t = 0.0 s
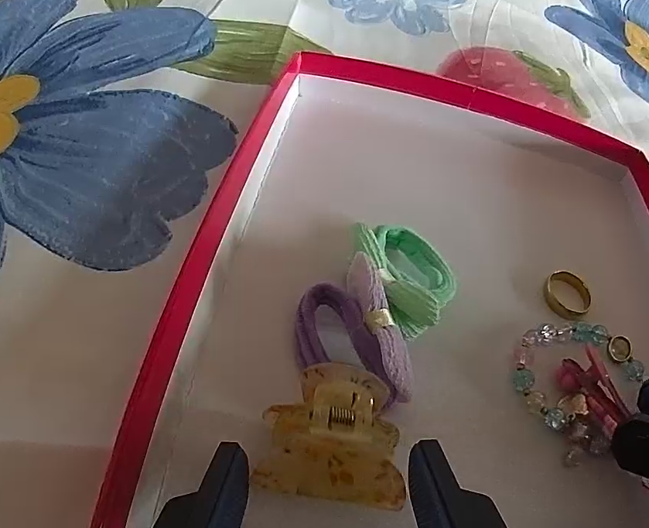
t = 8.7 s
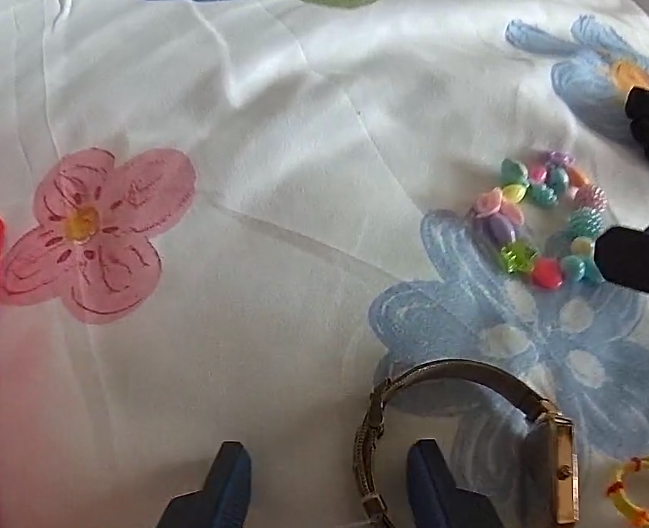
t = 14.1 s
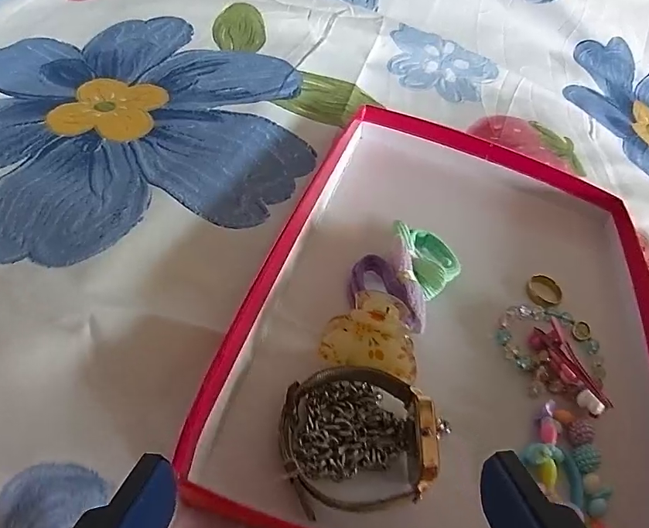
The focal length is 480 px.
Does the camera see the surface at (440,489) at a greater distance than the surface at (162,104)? no
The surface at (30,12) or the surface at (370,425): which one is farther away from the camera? the surface at (30,12)
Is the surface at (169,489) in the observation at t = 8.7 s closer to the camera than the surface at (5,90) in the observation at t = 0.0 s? yes
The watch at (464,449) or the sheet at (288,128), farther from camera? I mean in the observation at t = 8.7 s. the sheet
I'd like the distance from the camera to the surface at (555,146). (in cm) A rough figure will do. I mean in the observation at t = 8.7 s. 18 cm
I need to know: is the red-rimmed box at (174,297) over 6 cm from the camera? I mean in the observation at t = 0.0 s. yes
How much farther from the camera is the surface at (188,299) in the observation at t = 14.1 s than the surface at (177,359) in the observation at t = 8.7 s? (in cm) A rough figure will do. 7 cm
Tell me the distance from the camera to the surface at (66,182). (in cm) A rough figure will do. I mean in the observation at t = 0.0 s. 18 cm
